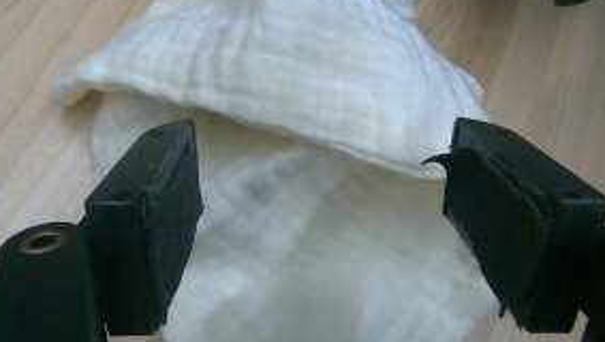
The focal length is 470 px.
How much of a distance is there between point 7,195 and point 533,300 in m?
0.143

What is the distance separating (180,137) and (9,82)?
0.103 metres

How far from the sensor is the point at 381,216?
0.456 ft

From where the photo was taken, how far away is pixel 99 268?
7.2 cm

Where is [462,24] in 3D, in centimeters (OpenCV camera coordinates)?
(7.2, -6.6, 20.8)

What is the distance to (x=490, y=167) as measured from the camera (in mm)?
84

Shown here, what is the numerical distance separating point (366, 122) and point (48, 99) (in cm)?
11.4

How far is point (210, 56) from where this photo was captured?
0.378ft

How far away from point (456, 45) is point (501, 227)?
5.47 inches

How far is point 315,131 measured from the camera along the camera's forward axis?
10.5 centimetres

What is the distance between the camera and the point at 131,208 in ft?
0.228

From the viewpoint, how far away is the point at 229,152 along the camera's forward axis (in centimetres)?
12.7

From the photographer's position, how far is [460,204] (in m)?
0.096

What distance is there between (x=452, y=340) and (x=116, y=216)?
0.356ft

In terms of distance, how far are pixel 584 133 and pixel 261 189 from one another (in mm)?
142

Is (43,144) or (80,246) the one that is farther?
(43,144)

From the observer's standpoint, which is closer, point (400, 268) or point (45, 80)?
point (400, 268)

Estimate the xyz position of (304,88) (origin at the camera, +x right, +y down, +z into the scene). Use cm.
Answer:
(0.0, -1.9, 10.6)

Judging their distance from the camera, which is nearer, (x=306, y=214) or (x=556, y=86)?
(x=306, y=214)

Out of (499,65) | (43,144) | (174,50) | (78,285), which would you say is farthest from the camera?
(499,65)

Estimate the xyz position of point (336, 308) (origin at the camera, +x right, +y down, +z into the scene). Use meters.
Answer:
(0.010, 0.039, 0.134)

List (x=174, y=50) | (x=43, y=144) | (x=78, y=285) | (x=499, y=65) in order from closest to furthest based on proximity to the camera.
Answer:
(x=78, y=285), (x=174, y=50), (x=43, y=144), (x=499, y=65)

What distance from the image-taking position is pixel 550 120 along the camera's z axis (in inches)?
7.47
